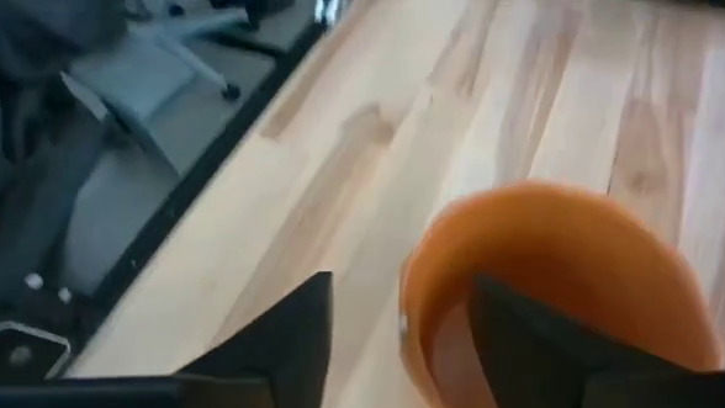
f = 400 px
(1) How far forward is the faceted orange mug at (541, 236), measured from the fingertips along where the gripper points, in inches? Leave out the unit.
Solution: 1.3
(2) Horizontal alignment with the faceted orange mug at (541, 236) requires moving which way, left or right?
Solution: right
